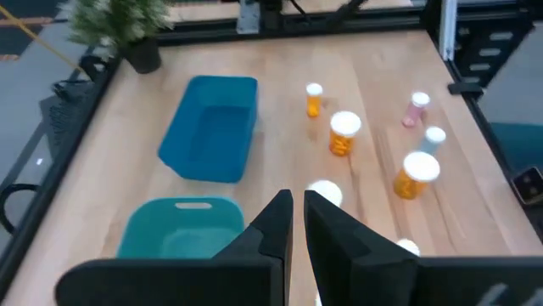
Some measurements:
Align with the blue bin at (206, 143): left or right?
Answer: left
With 39 centimetres more along my pointing direction, would I still be short of the teal bin at (180, 228)?
Answer: No
Need to align with the teal bin at (180, 228): what's my horizontal and vertical correction (centimeters)?
Answer: 14.5 to the left / 17.7 down
